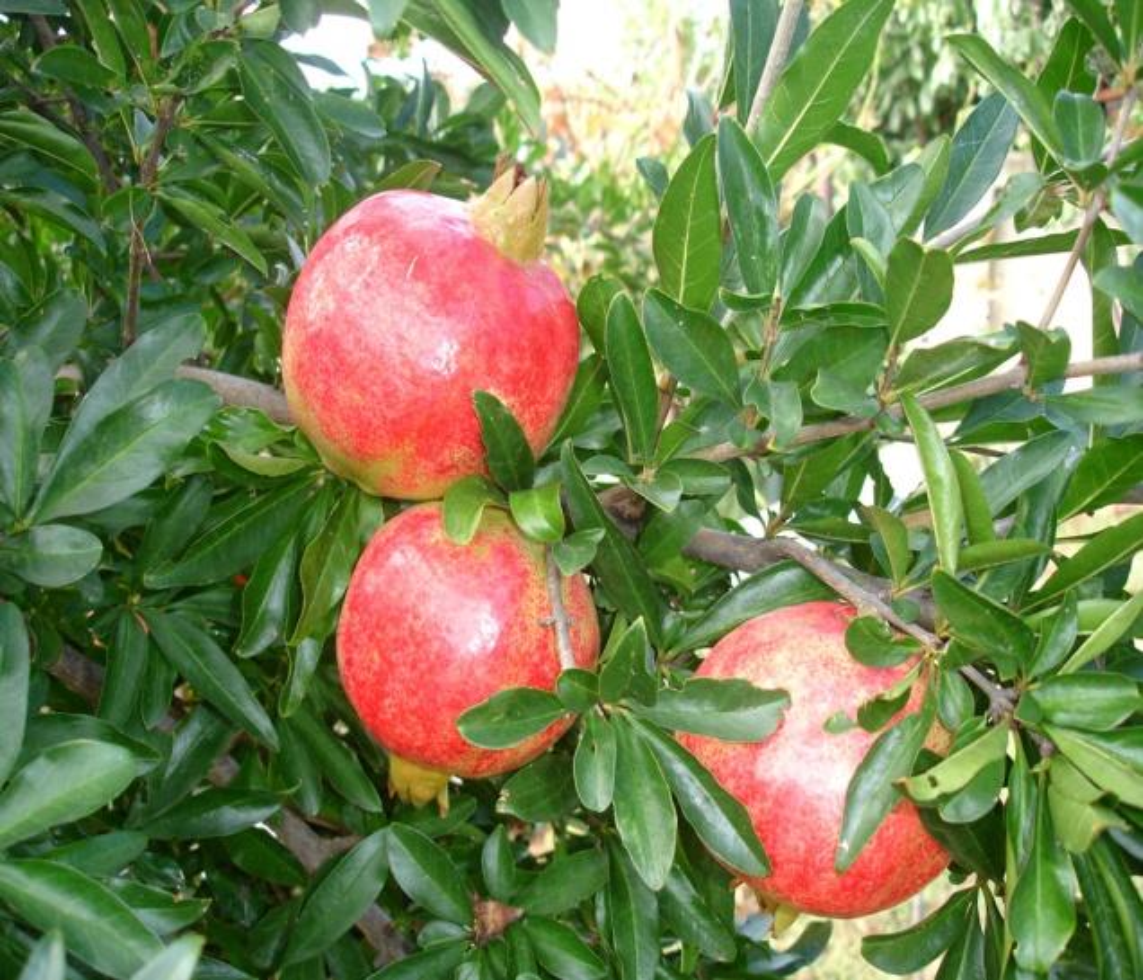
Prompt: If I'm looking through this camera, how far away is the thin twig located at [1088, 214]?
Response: 54.8 cm.

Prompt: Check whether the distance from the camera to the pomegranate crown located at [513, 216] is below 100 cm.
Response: Yes.

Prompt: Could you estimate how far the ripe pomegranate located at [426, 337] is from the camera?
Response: 55.6 cm.

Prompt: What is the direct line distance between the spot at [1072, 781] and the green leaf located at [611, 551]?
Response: 14.5 cm.

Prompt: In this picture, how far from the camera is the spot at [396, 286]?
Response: 55.9 cm.

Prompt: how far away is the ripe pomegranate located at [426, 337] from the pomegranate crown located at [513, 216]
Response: 4.7 cm.

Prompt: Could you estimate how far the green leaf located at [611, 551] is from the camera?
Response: 57.4 cm.

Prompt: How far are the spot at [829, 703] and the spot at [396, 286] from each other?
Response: 17.0 cm.

